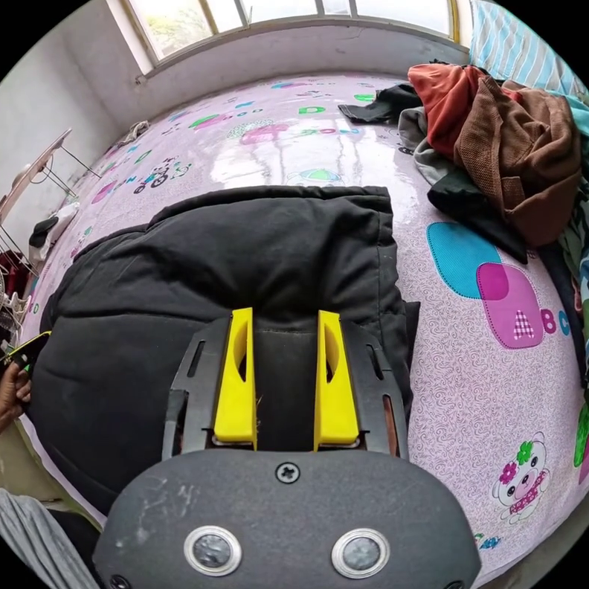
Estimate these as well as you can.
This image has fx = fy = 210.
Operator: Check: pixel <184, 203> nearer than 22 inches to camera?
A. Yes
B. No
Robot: A
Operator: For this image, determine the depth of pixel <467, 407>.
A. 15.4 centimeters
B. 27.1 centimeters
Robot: B
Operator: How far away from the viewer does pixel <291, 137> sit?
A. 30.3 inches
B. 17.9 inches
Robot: A
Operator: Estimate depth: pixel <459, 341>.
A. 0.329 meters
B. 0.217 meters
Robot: A
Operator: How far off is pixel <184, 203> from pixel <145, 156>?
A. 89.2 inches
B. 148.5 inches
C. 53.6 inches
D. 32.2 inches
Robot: C
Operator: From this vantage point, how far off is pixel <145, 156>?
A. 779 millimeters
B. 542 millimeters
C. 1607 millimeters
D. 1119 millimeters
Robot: D
